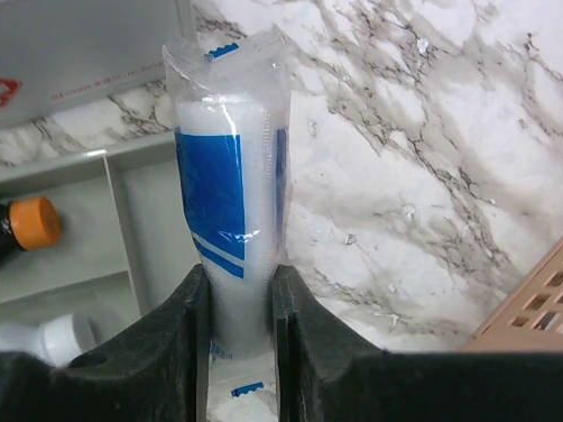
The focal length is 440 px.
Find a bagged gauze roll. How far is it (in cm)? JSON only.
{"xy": [229, 92], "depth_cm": 11.9}
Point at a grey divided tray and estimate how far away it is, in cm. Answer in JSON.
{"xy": [123, 254], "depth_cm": 27.6}
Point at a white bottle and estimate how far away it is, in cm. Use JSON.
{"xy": [64, 338], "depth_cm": 23.3}
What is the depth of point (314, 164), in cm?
29.5
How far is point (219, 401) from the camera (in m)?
0.270
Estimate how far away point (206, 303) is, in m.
0.106
